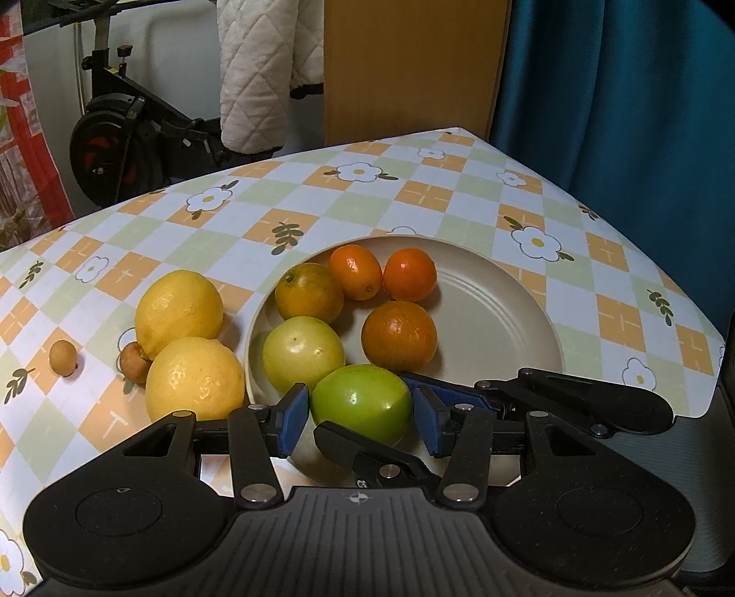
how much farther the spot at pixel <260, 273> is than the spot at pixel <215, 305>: 6.7 cm
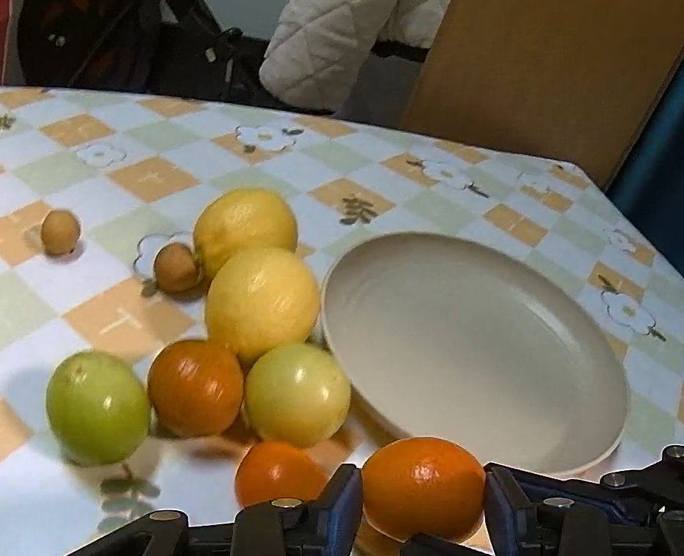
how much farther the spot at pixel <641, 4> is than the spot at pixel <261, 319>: 32.7 cm
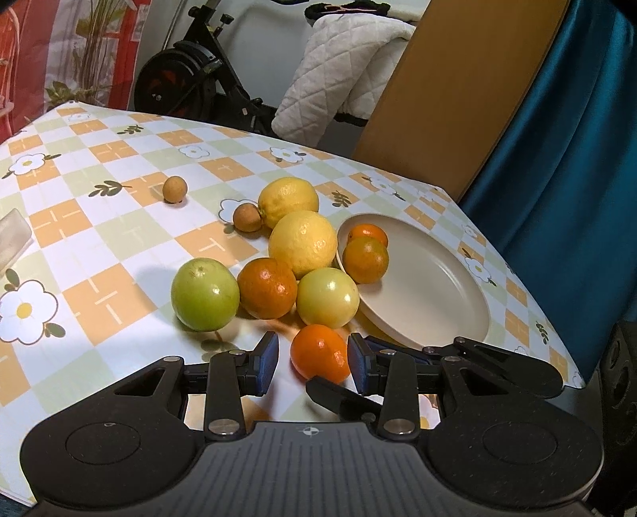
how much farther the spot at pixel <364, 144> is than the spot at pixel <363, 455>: 65.5 cm
